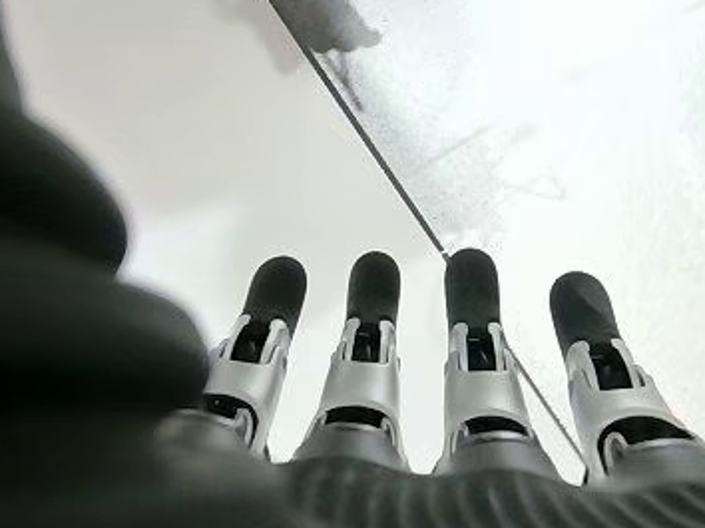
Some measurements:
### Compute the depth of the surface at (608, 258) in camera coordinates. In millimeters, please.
610

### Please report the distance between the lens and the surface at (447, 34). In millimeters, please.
534

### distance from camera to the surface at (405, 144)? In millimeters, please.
587

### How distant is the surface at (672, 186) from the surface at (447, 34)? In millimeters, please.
260

